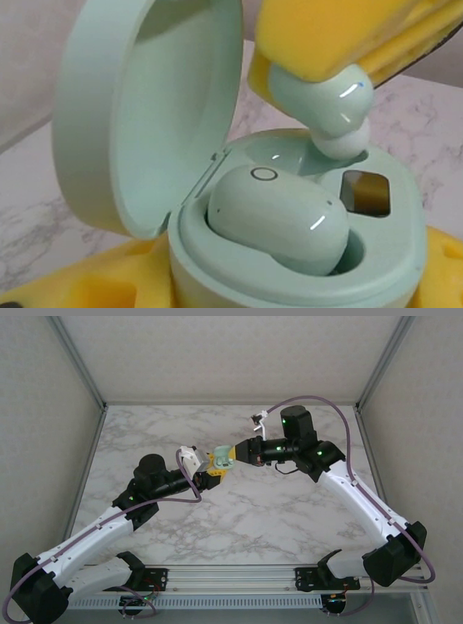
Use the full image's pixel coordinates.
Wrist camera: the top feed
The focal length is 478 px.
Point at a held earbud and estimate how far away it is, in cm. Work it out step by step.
Location: (329, 110)
Edges: (282, 111), (368, 111)
Size in pixels = 368 - 282 = 86 px
Actual size ≈ 1.6 cm
Distance from the camera = focal length · actual size / size in pixels = 478 · 1.6 / 86 = 8.9 cm
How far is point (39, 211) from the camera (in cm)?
50.6
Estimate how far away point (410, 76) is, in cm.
70.9
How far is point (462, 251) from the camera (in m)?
0.08
